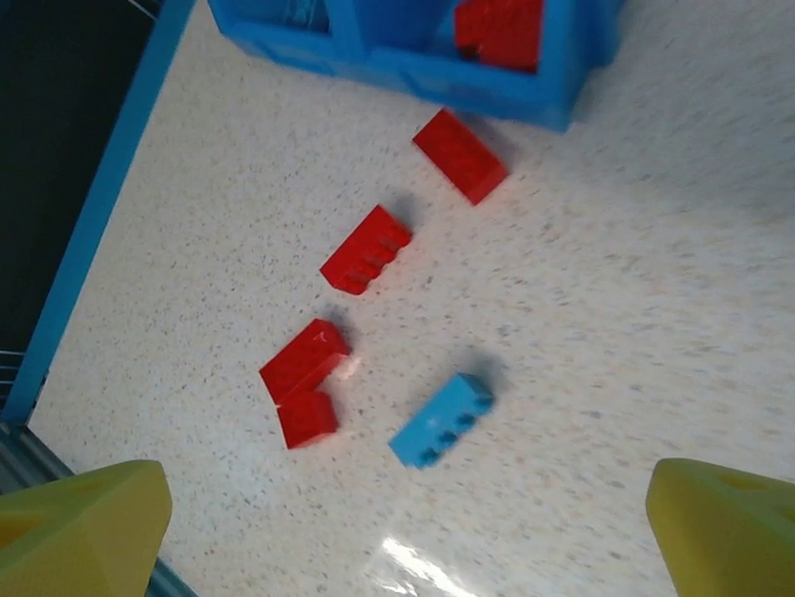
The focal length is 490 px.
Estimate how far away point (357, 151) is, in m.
0.390
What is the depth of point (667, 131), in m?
0.287
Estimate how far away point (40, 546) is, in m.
0.063
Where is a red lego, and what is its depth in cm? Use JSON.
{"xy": [451, 146], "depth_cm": 32.5}
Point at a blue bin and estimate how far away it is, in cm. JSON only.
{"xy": [393, 44], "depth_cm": 34.2}
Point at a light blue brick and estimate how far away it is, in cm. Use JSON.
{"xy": [451, 413], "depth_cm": 28.3}
